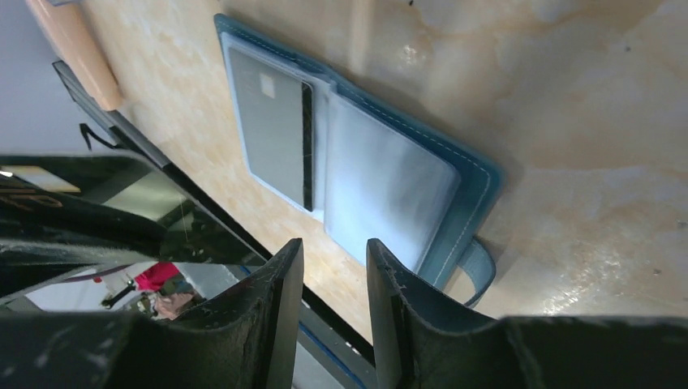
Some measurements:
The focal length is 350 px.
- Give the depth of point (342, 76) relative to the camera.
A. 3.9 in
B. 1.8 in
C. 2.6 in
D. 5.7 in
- D.
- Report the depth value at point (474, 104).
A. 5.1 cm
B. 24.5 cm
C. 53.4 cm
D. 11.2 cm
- D.
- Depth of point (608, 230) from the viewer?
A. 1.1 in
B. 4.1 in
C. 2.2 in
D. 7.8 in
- B.
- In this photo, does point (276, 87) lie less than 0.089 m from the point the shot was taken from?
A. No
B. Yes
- A.
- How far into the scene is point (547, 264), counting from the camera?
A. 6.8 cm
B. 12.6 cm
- B.
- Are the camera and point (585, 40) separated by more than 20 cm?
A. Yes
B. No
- B.
